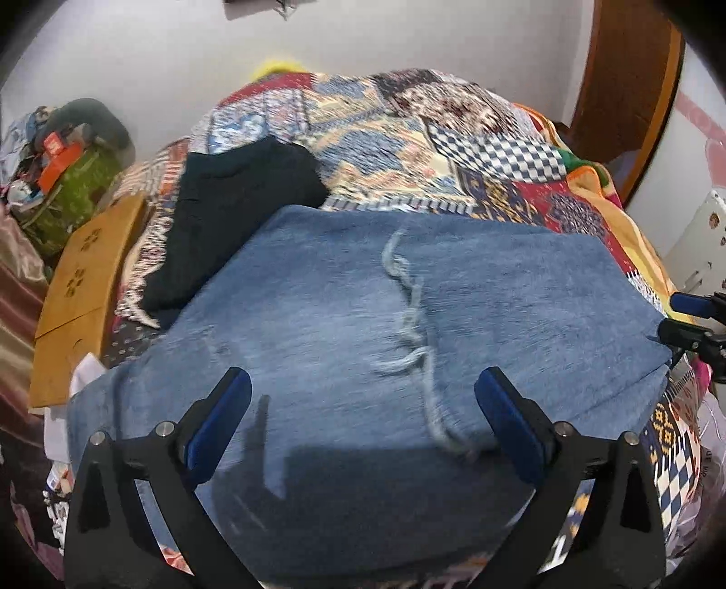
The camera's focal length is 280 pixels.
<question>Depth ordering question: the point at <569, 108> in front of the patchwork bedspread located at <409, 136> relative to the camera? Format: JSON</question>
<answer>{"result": false}</answer>
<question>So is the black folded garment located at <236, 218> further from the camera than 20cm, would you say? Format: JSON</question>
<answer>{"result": true}</answer>
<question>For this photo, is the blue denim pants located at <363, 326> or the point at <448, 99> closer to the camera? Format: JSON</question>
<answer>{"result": "blue denim pants located at <363, 326>"}</answer>
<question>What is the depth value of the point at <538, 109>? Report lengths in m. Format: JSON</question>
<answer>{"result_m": 1.493}</answer>
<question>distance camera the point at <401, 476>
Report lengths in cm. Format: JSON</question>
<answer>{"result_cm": 10.3}</answer>
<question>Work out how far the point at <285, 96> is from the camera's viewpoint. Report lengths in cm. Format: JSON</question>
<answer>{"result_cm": 48.1}</answer>
